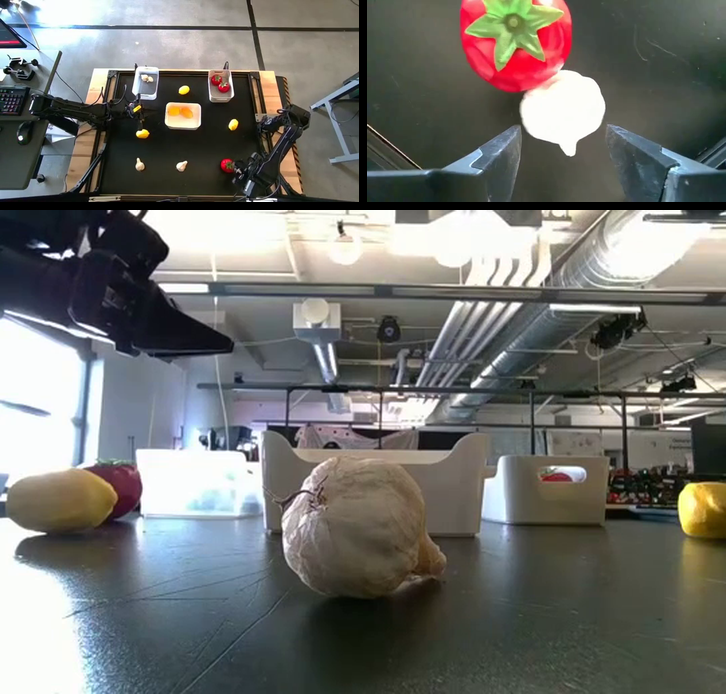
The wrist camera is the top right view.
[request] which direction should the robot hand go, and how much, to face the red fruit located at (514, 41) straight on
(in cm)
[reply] left: 2.8; up: 5.1
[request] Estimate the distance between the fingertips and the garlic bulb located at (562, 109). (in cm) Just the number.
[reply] 1.5
